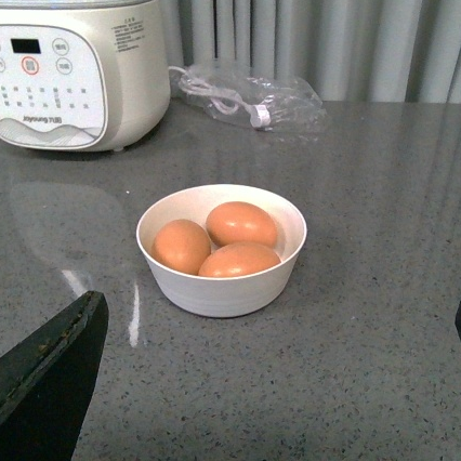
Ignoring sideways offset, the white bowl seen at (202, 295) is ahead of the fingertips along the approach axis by 13.0 centimetres.
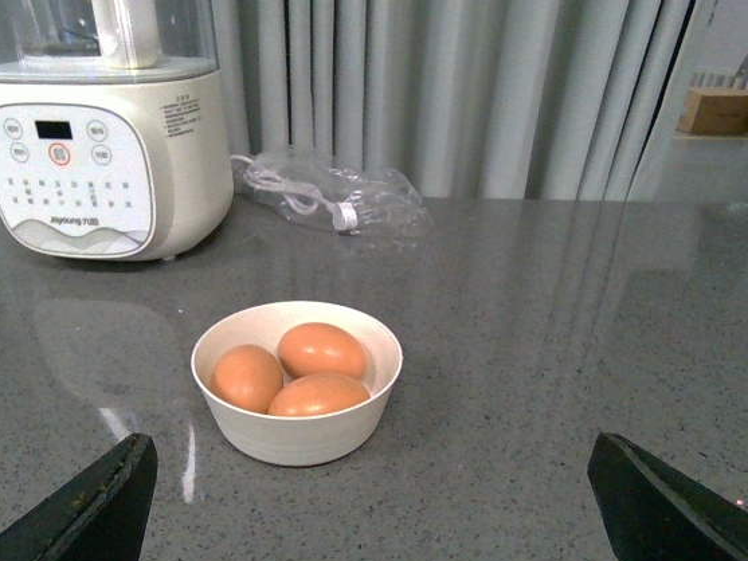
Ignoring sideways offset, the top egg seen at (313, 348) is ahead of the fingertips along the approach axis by 19.8 centimetres.
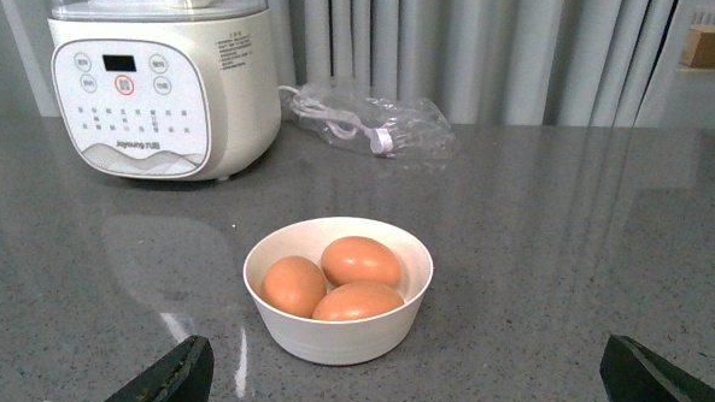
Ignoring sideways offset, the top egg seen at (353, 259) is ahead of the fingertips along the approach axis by 19.7 centimetres.
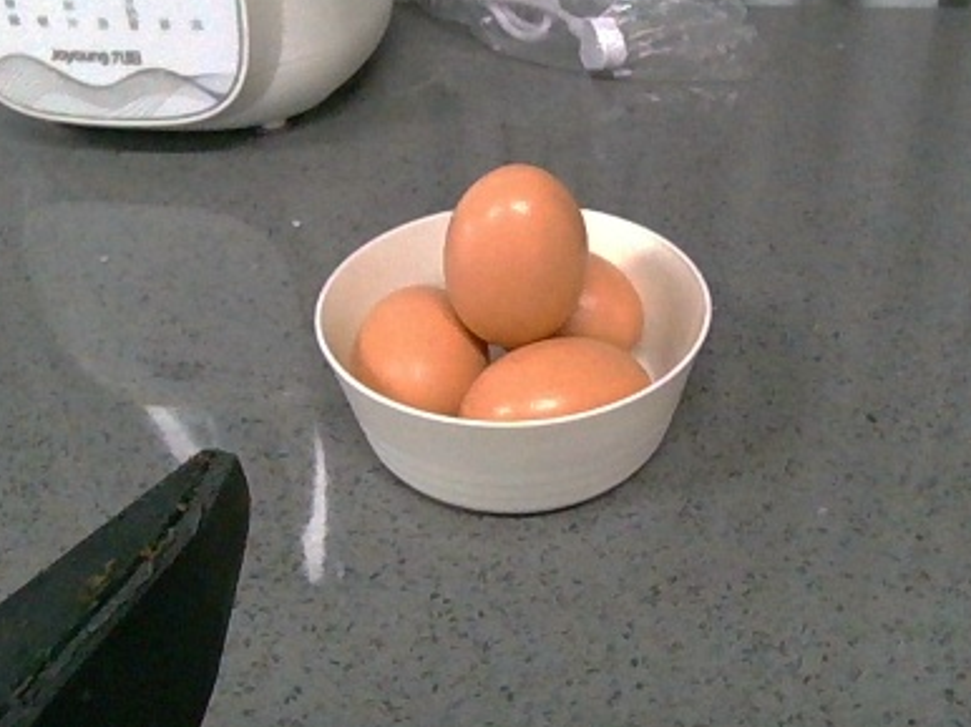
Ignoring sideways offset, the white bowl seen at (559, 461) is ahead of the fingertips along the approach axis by 13.1 centimetres.
